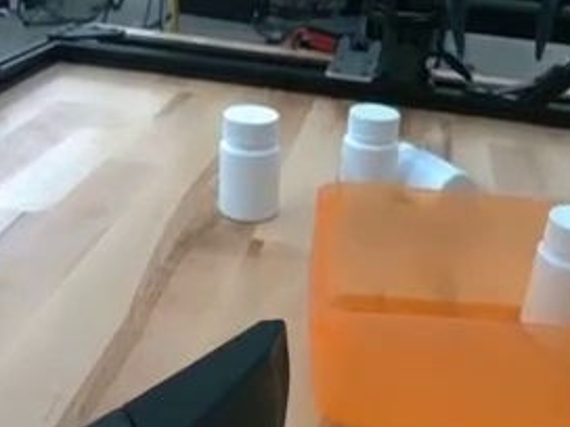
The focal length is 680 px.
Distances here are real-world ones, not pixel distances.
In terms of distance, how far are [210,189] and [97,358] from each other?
184 millimetres

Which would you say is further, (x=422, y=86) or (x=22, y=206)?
(x=422, y=86)

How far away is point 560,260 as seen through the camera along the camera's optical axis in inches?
13.11

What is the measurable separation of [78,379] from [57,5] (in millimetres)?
3316

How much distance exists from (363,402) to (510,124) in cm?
45.9

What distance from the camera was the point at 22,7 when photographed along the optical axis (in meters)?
3.358

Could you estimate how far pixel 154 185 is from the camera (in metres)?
0.497

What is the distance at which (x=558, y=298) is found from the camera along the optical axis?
0.339 metres

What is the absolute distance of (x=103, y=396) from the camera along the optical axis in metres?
0.311

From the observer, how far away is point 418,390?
283 millimetres

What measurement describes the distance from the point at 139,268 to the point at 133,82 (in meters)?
0.334

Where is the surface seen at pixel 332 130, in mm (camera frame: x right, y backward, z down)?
(44, -612, -74)

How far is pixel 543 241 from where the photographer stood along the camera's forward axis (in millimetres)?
342

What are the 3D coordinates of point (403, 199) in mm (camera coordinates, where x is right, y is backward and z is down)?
(65, -366, -7)

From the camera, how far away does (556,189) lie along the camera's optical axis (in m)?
0.527

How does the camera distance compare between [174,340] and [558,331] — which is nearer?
[558,331]

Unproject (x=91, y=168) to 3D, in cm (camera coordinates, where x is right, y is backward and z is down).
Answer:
(-13.5, -51.6, -3.2)

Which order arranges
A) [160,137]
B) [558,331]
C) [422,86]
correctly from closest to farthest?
1. [558,331]
2. [160,137]
3. [422,86]

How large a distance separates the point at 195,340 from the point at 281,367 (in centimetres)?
25.4

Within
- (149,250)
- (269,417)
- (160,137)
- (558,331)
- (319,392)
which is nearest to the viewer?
(269,417)

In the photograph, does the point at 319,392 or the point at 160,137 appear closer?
the point at 319,392

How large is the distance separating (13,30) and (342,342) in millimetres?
3395

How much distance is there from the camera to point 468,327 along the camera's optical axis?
26.4 cm
